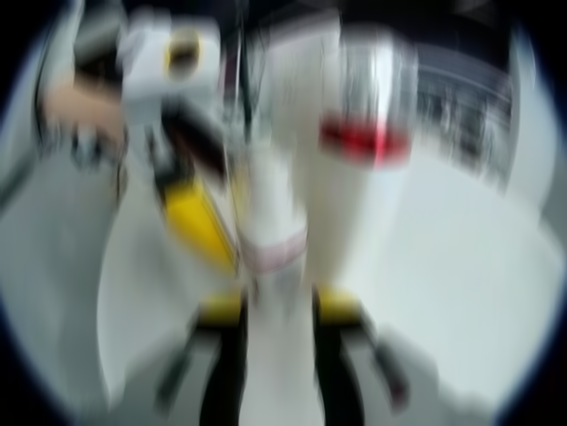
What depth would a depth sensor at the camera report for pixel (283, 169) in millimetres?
61 mm

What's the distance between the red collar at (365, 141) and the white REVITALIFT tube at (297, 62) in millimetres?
68 mm

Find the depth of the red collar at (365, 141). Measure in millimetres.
61 mm

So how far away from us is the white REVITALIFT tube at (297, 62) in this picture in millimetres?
82 mm

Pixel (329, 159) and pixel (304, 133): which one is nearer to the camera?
Pixel (329, 159)

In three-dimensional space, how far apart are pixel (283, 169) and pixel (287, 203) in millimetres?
13 mm

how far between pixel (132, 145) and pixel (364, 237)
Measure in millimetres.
142 mm

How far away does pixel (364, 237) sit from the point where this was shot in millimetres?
83 mm

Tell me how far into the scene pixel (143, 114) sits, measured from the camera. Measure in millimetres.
93 mm

